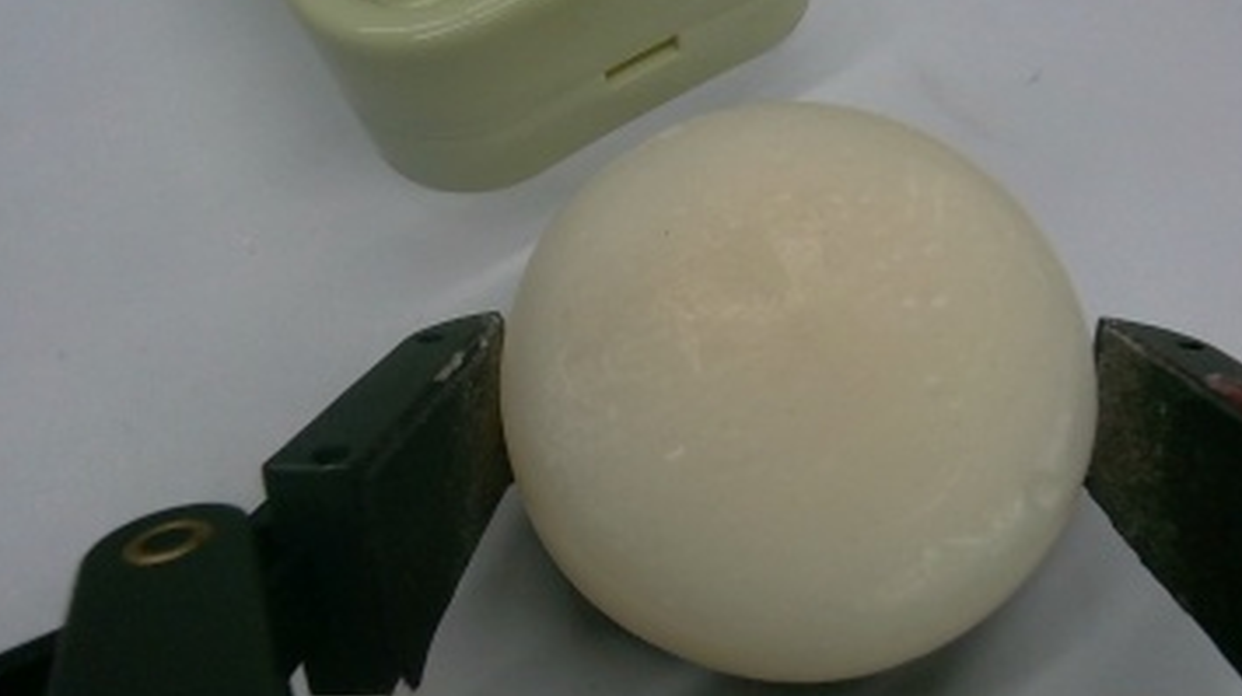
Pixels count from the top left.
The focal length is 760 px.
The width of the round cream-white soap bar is six centimetres.
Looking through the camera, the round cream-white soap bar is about seven centimetres away.
